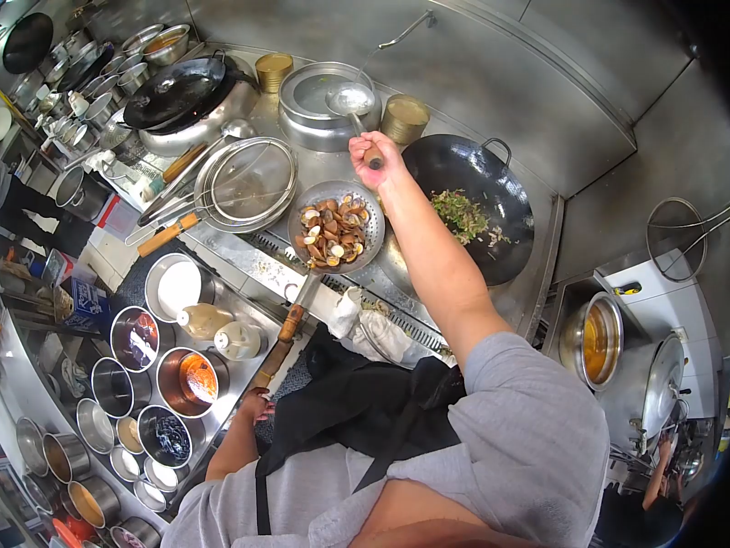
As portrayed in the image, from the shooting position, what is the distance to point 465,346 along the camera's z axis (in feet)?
0.996

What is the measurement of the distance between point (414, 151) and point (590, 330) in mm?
815

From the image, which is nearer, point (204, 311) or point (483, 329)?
point (483, 329)

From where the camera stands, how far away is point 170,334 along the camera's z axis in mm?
631

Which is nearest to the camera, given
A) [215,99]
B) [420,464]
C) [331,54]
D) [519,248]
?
[420,464]

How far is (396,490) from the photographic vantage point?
177 millimetres

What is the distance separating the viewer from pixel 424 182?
0.772 meters

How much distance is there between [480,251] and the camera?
0.758 m

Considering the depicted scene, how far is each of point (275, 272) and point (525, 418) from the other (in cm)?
66.9

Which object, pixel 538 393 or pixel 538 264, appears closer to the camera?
pixel 538 393

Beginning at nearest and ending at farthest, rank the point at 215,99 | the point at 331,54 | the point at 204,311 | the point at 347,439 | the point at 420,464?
the point at 420,464 < the point at 347,439 < the point at 204,311 < the point at 215,99 < the point at 331,54

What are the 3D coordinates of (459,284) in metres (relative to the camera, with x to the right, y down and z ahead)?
(0.130, 0.014, 0.372)

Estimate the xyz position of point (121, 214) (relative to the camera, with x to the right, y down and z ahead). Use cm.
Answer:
(-148.0, -38.0, 120.7)

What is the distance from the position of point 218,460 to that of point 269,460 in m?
0.251

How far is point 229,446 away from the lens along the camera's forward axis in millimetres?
410

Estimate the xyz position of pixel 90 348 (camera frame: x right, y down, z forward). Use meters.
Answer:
(-1.670, 0.467, 1.045)

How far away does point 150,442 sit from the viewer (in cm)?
49.2

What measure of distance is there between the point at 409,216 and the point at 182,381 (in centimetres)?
71.0

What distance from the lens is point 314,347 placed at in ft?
4.610

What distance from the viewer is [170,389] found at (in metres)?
0.542

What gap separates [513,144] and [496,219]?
440 millimetres

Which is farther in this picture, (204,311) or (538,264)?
(538,264)

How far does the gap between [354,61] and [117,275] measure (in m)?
1.942
